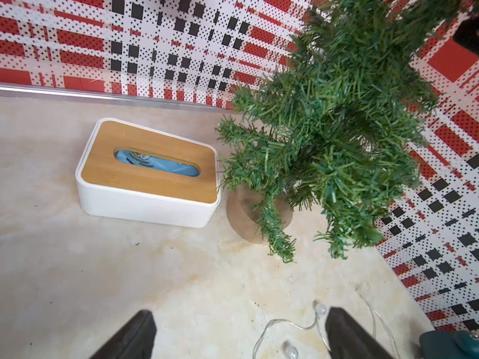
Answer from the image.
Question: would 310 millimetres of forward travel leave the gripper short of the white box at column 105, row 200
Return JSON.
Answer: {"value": false}

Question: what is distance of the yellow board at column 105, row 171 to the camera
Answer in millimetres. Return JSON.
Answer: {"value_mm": 276}

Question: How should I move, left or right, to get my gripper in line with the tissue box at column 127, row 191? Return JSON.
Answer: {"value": "left"}

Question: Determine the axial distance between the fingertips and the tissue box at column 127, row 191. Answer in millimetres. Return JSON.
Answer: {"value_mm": 183}

